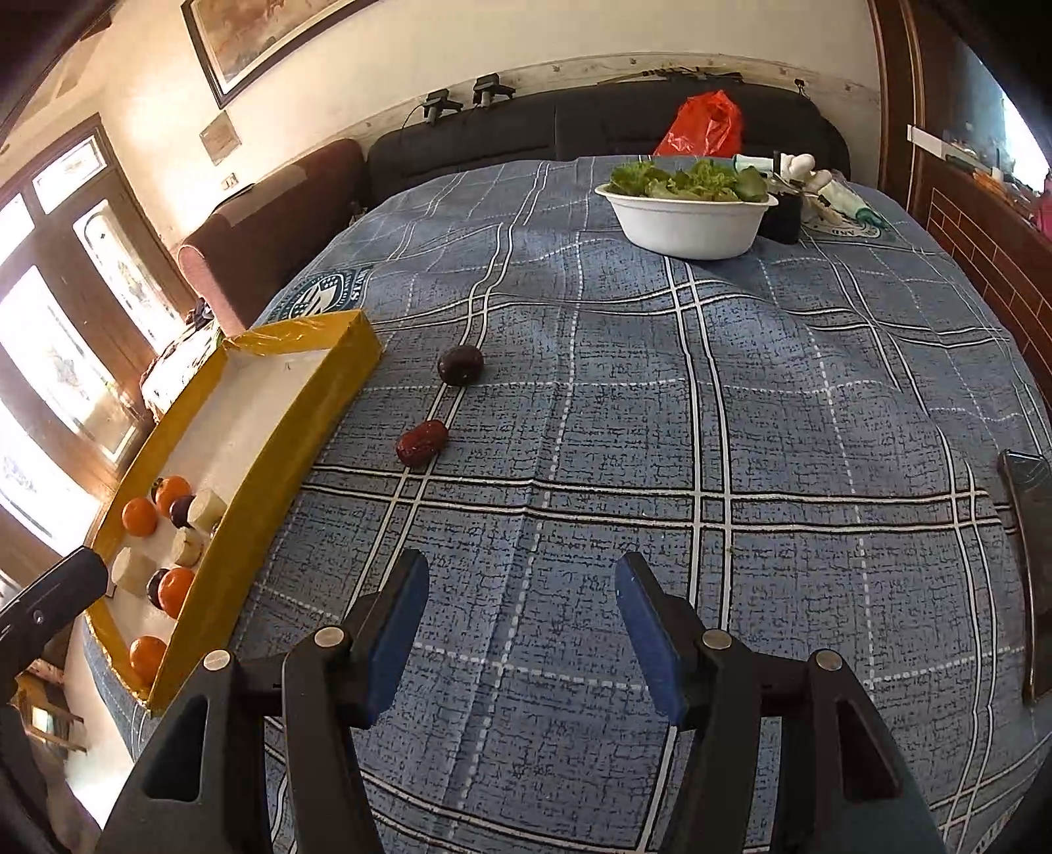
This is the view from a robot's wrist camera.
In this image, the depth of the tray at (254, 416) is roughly 30.1 cm.
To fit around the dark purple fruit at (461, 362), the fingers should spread 2.8 cm.
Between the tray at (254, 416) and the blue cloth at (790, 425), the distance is 39.8 cm.
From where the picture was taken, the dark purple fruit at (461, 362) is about 24.2 cm away.
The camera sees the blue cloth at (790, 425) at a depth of 17.9 cm.
